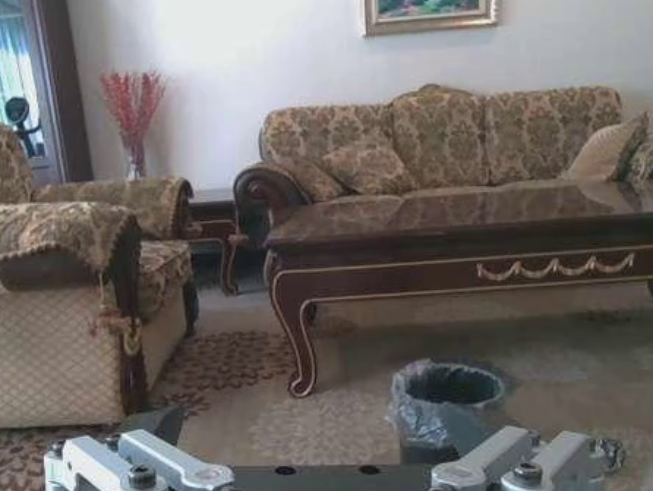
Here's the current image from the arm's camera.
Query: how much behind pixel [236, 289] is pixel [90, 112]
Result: Approx. 0.51 metres.
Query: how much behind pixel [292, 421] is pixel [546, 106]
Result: Approx. 1.75 metres.
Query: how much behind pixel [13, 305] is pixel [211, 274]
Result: Approx. 1.97 metres.
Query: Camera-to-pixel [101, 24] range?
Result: Approx. 3.47 metres.
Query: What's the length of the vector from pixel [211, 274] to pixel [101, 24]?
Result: Approx. 1.65 metres.
